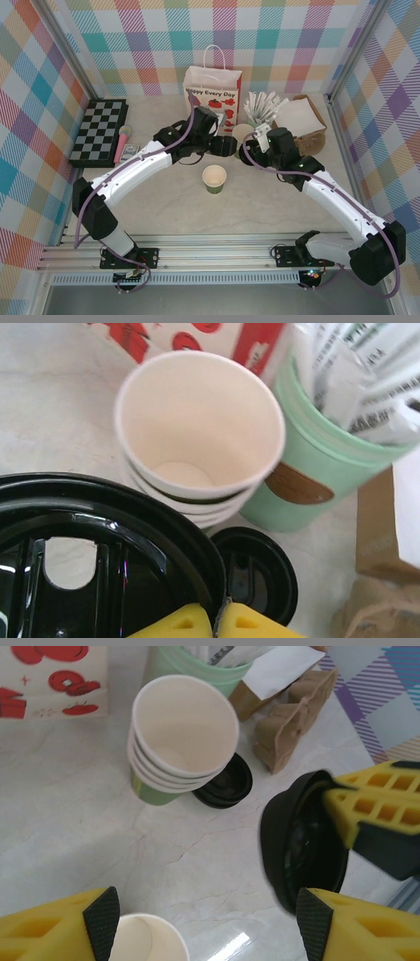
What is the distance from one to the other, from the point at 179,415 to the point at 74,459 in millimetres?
145

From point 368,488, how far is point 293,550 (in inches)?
4.14

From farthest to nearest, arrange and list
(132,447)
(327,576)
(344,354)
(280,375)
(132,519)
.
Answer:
(327,576), (280,375), (132,447), (344,354), (132,519)

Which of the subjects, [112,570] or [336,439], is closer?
[112,570]

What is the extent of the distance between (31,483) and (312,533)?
0.291m

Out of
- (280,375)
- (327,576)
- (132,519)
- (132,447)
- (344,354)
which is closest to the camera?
(132,519)

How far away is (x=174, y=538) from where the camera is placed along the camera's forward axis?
10.6cm

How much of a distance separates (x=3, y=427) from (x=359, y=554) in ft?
1.180

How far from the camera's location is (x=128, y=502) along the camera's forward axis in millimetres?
105

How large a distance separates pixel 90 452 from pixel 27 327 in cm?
16.9

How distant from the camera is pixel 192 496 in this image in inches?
6.61

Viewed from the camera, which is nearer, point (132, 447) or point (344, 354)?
point (344, 354)

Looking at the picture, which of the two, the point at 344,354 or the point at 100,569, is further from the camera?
the point at 344,354

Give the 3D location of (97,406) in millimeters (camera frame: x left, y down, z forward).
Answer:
(113, -74, 355)

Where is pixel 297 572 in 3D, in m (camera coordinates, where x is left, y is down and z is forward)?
(-0.082, 0.085, 0.322)

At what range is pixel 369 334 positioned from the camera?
21.1 cm

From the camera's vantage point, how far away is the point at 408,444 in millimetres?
197

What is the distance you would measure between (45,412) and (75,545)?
0.138 meters

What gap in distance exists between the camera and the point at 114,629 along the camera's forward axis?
0.114 meters

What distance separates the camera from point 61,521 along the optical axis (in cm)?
10.9

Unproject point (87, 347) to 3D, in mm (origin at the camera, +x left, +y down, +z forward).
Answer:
(134, -146, 385)

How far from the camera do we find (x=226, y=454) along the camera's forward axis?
0.243 meters

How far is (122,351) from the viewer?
1.241 feet
